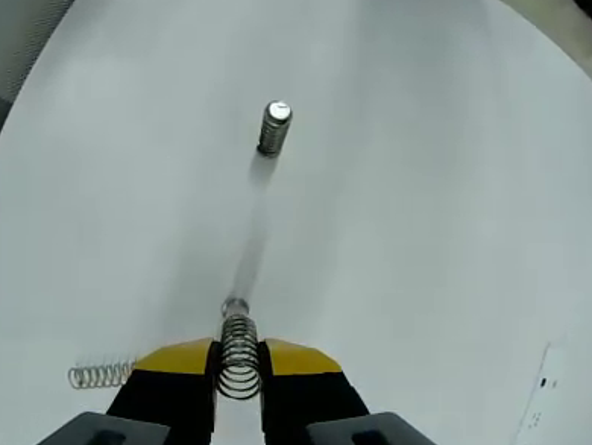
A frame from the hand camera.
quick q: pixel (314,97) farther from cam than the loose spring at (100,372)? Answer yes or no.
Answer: Yes
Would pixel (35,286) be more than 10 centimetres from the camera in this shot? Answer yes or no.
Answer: Yes
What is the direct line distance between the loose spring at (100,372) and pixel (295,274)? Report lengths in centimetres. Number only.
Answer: 15.1
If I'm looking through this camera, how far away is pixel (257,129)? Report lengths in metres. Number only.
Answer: 0.218
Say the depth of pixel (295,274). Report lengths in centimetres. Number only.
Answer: 20.9
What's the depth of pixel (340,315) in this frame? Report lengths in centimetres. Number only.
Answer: 21.2
